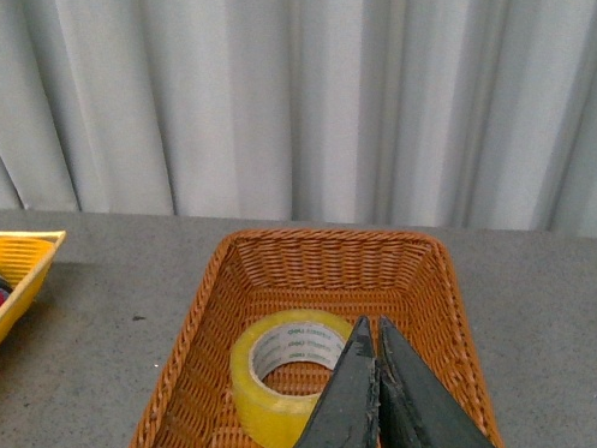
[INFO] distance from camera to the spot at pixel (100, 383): 17.6 inches
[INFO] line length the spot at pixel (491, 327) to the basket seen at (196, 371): 12.0 inches
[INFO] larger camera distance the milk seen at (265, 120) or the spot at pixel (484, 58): milk not visible
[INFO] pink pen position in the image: no pink pen visible
